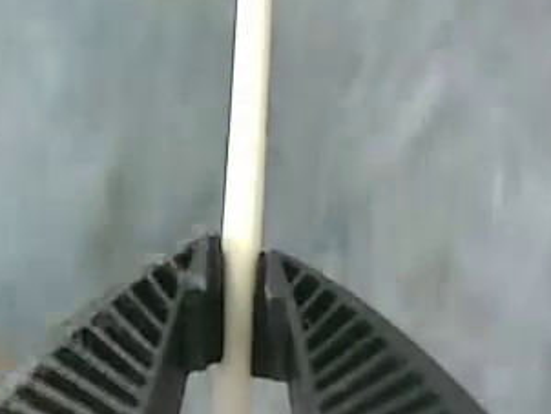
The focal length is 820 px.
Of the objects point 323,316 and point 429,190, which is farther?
point 429,190

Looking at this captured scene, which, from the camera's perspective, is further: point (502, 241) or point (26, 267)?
point (26, 267)

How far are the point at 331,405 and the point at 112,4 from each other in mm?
193

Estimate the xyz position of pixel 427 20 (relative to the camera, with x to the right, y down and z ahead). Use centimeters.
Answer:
(4.5, -5.4, 23.6)

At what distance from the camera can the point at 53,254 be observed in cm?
25.3

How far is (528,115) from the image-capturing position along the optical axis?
225mm

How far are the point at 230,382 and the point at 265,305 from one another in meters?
0.017

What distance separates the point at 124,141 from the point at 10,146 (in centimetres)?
3.9

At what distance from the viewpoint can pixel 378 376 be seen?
0.103 m

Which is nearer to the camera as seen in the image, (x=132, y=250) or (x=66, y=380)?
(x=66, y=380)

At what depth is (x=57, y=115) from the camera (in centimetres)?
25.9

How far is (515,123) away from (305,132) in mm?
60

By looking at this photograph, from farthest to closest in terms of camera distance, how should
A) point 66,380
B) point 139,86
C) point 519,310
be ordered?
point 139,86 → point 519,310 → point 66,380

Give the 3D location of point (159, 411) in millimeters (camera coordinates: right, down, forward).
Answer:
(-14, 25, 102)

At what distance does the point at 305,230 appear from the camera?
236 mm

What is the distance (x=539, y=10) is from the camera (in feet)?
0.750

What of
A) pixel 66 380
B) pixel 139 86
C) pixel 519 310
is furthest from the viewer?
pixel 139 86

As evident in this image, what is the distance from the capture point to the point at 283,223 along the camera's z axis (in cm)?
23.8

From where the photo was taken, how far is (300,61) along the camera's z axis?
0.799 ft

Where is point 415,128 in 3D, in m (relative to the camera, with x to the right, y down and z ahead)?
(0.040, -0.022, 0.232)

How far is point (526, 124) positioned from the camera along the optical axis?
22.5 centimetres

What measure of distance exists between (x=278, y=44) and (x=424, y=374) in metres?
0.162

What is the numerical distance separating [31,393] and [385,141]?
15.4cm
